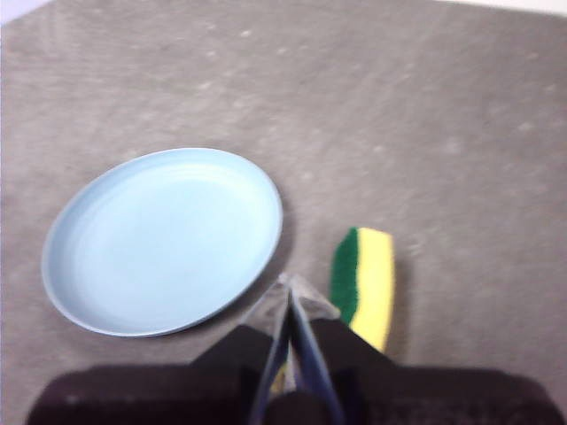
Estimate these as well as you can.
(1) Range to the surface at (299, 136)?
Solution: approximately 445 millimeters
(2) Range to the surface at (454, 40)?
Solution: approximately 550 millimeters
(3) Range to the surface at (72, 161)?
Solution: approximately 443 millimeters
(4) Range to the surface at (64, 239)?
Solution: approximately 340 millimeters
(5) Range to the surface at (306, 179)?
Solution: approximately 403 millimeters
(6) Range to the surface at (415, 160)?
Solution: approximately 408 millimeters
